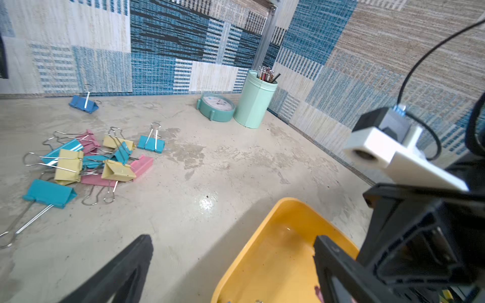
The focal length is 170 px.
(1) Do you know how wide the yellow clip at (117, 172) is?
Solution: Around 1.1 inches.
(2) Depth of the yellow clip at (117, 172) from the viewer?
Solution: Around 10.3 inches.
